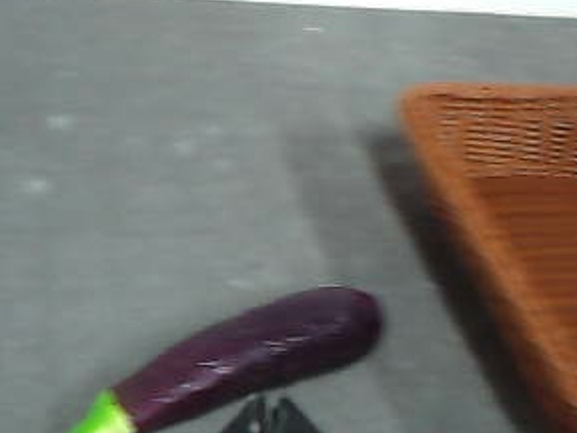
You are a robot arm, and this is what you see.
(1) Is the width of the eggplant above 20 mm? Return JSON.
Solution: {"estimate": true}
(2) Please, the length of the eggplant? [mm] Return JSON.
Solution: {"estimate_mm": 154}
